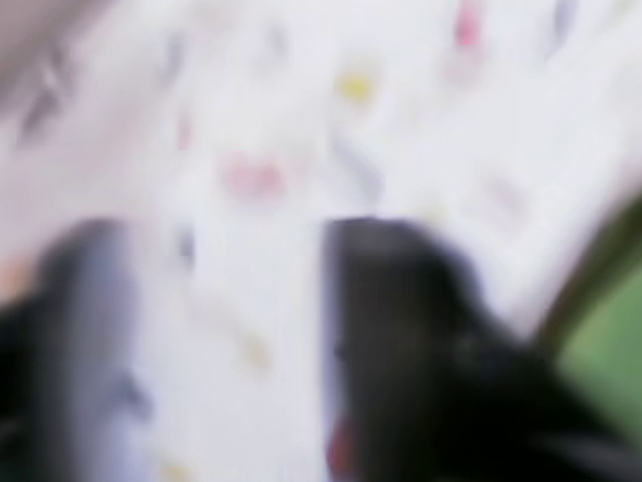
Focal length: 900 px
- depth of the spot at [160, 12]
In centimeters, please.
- 19.2 cm
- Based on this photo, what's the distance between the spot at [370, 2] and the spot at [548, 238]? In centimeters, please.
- 6.3 cm
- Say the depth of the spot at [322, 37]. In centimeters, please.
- 19.1 cm
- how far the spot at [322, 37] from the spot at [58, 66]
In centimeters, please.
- 5.5 cm
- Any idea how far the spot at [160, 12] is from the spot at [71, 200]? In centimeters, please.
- 4.6 cm
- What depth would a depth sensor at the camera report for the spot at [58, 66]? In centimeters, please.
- 18.7 cm
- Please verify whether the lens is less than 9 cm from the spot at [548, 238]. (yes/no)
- no
